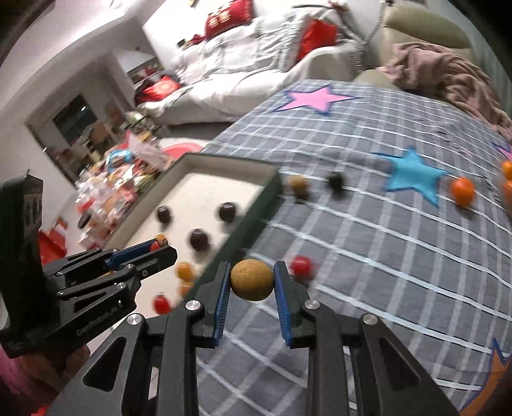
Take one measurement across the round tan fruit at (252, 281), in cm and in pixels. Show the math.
Real span ≈ 2.5 cm
Edge pixels: (252, 259), (252, 301)
Apparent span = 301 − 259 = 42 px
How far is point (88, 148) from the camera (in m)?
3.290
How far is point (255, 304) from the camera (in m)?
0.180
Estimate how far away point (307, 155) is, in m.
0.278
